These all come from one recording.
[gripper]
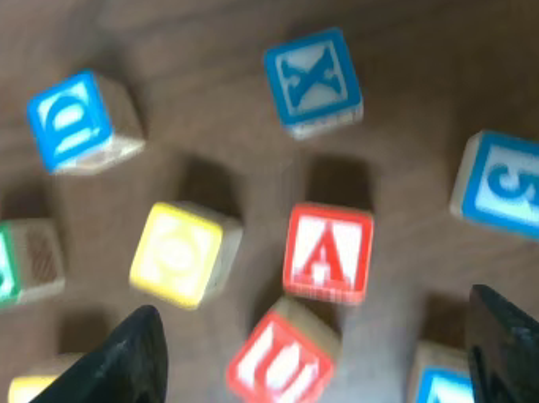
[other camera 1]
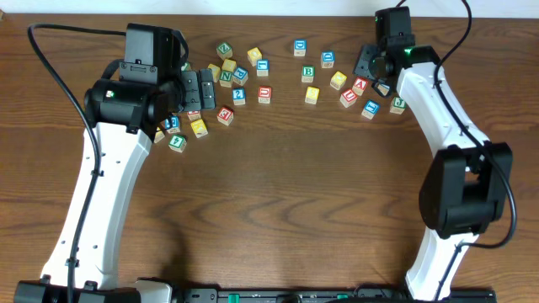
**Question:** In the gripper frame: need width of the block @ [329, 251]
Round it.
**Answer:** Something like 3 centimetres.

